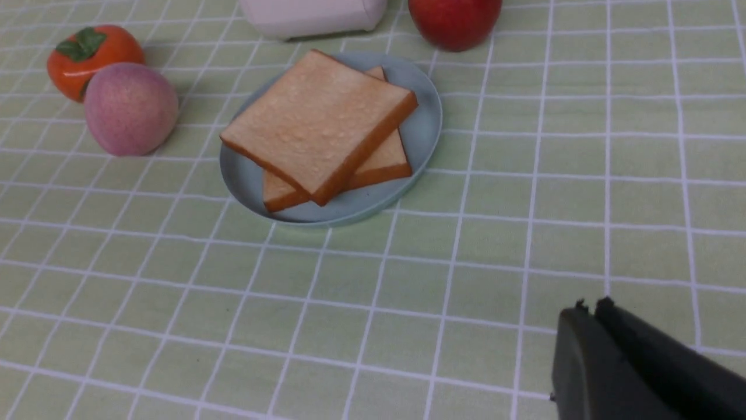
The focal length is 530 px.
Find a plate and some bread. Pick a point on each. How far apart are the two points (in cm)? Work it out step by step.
Plate: at (358, 203), depth: about 40.0 cm
Bread: at (317, 124), depth: about 41.1 cm
Offset across the image: about 7.0 cm
Depth offset = 41.1 - 40.0 = 1.1 cm
Distance = sqrt(offset across the image^2 + depth offset^2) = sqrt(7.0^2 + 1.1^2) = 7.1 cm
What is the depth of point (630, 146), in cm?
37.7
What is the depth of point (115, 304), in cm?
41.1
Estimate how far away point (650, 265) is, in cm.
32.7
